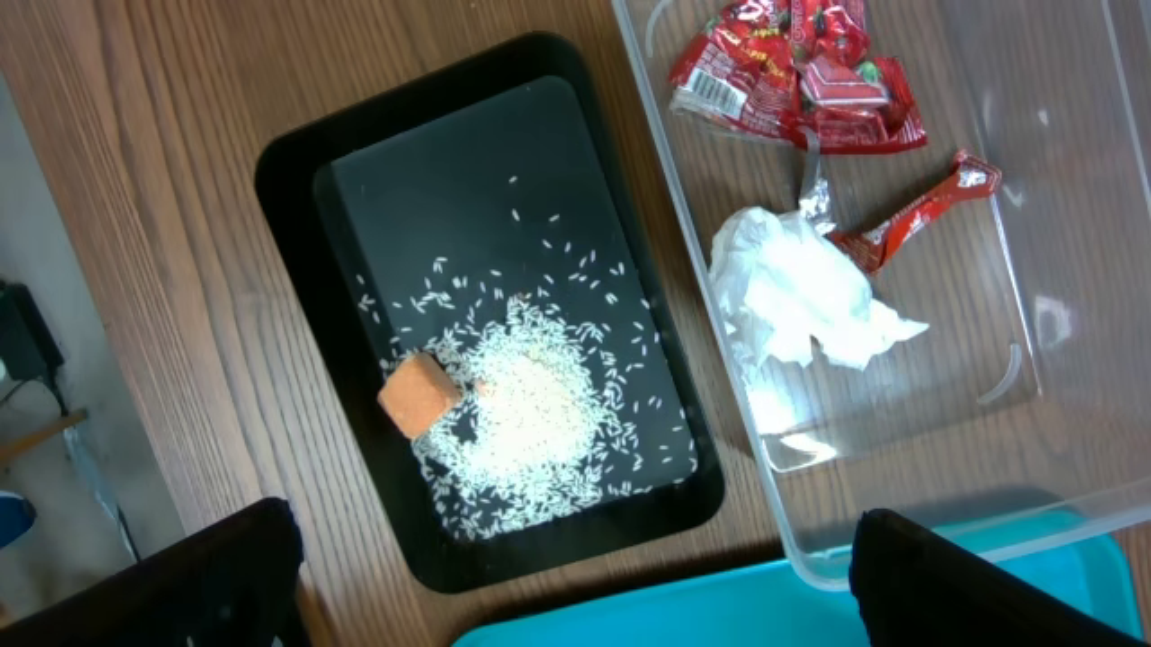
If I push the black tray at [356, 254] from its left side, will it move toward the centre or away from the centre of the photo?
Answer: toward the centre
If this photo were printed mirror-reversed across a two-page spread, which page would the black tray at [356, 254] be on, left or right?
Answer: right
